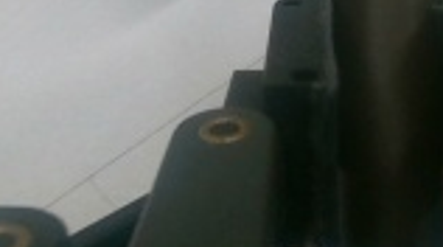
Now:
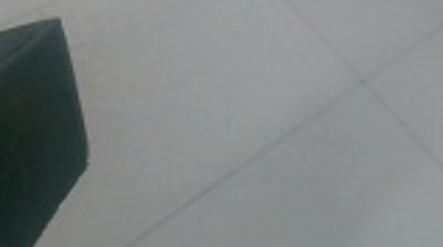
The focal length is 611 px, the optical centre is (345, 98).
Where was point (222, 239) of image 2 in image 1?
out of view
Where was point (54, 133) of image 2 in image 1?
on the gripper
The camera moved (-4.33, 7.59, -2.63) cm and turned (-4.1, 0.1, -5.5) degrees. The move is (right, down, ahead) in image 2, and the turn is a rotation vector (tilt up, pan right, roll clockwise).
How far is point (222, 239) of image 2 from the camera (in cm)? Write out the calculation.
Same point in image 1: out of view, so can't triangulate
Estimated depth ≈ 19.0 cm
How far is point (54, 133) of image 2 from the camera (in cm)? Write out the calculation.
Same point in image 1: it moves with the camera, so can't triangulate
Estimated depth ≈ 8.1 cm
